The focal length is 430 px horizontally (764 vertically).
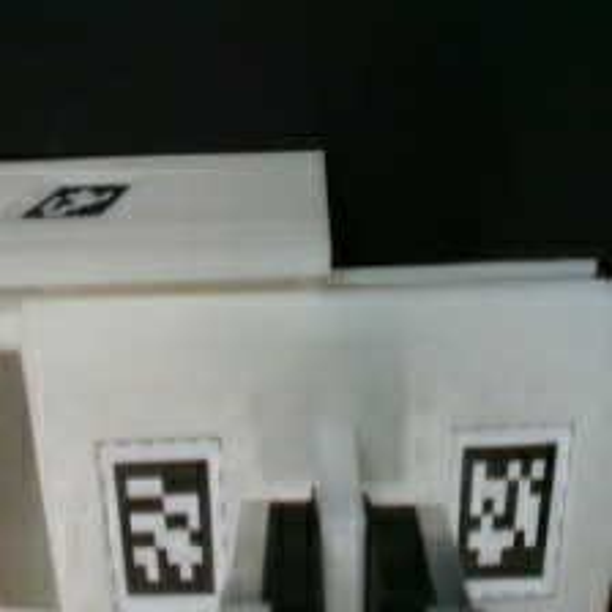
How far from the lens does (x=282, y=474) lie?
11.2 cm

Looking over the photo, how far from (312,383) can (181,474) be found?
0.036 metres

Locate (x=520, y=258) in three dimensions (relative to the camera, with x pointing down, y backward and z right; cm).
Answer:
(-0.8, -14.2, 6.9)

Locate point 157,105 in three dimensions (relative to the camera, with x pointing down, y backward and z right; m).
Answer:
(-0.034, -0.134, -0.048)

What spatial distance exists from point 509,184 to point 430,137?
27 mm

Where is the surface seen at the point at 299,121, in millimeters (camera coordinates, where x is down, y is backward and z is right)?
(-32, -135, -3)

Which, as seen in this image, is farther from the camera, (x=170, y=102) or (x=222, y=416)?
(x=170, y=102)

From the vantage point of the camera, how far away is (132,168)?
5.18 inches

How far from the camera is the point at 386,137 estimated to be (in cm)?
13.5

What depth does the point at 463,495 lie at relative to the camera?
11.6 cm

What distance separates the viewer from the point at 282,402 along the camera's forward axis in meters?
0.108

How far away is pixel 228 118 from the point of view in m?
0.135

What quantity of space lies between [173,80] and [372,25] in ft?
0.201

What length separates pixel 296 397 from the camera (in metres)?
0.108

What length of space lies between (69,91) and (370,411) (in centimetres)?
10.7

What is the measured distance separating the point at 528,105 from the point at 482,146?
15 millimetres

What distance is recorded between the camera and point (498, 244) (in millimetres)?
141

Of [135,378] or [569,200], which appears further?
[569,200]

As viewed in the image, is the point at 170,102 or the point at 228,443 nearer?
the point at 228,443

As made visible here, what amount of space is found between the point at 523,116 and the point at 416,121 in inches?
1.28

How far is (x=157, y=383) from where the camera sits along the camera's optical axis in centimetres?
10.6
